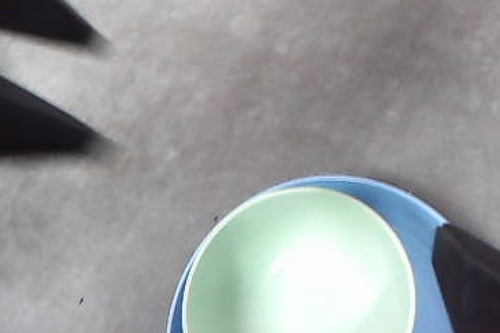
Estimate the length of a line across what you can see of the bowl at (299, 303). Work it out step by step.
True span ≈ 13.3 cm
Edge pixels: (182, 306), (414, 306)
Span in pixels = 414 - 182 = 232 px
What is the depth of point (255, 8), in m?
0.591
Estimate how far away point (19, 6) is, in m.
0.276
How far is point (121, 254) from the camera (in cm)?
48.3
